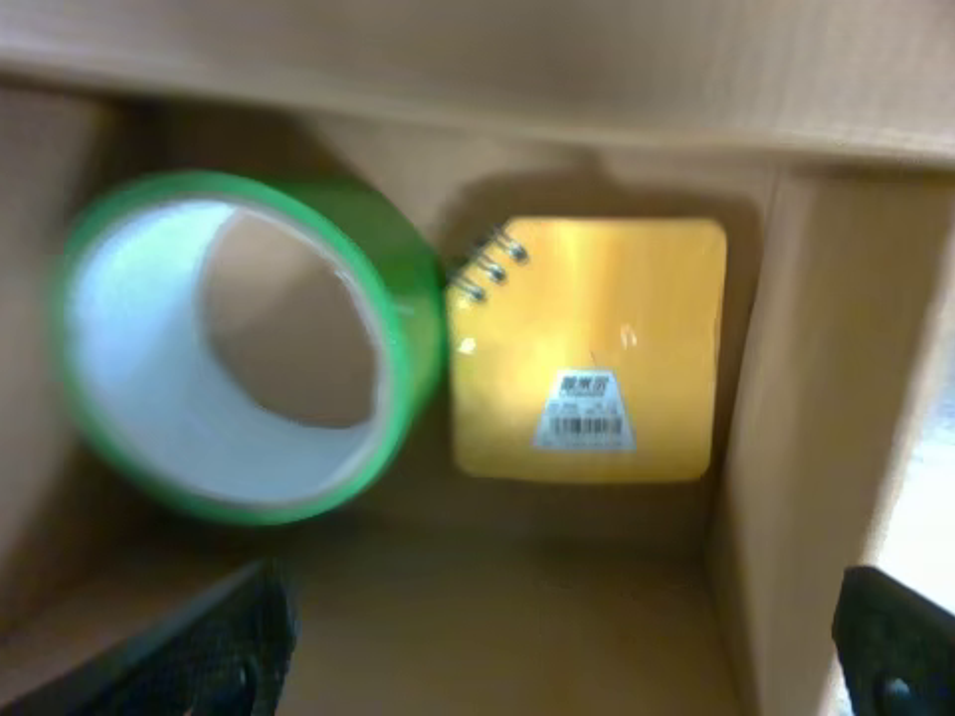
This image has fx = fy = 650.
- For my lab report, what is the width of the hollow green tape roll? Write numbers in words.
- Ten centimetres
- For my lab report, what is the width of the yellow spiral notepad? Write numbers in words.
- Eight centimetres
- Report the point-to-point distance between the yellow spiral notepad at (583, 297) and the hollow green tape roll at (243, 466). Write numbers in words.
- Eleven centimetres
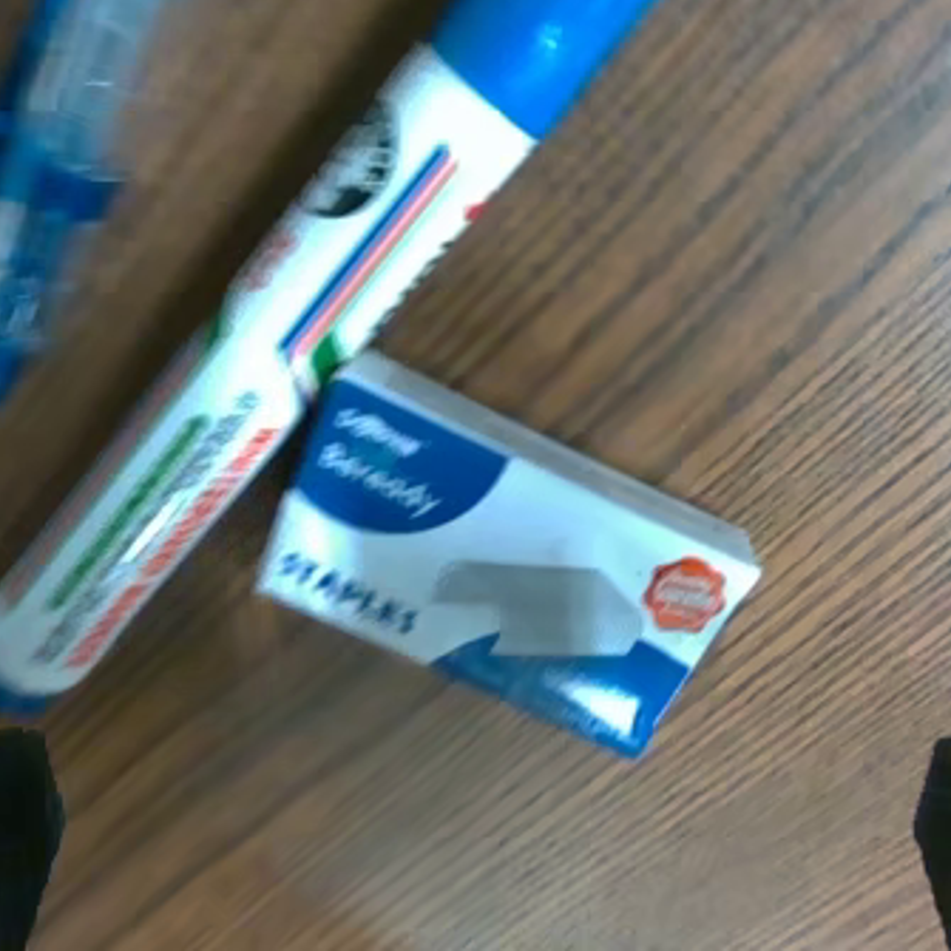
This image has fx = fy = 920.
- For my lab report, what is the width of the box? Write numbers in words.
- Three centimetres
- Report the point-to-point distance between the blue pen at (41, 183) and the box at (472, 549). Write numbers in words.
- Six centimetres
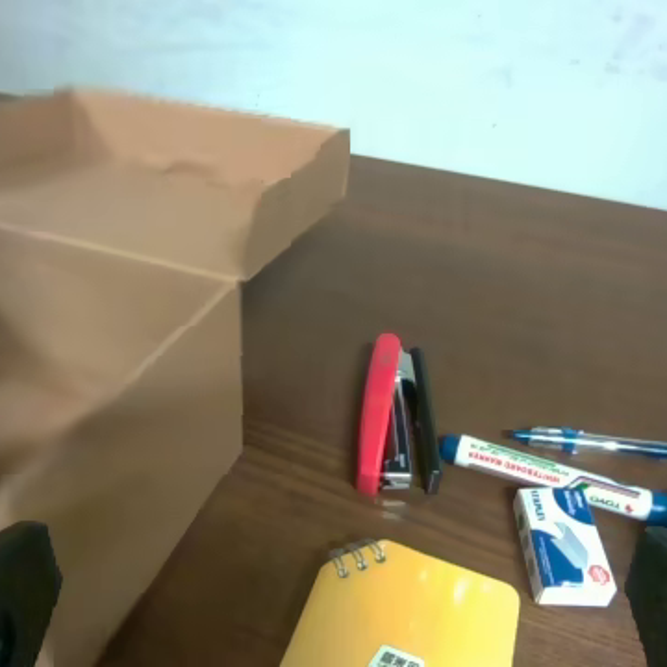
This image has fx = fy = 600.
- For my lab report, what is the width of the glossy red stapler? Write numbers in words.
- Four centimetres
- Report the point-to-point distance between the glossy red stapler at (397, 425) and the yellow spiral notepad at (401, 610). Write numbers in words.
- Ten centimetres
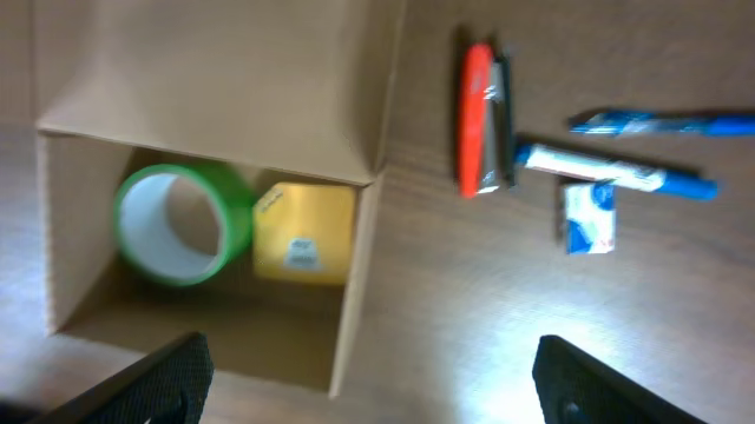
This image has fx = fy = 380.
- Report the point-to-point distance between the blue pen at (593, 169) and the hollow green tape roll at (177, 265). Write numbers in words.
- Thirty-two centimetres
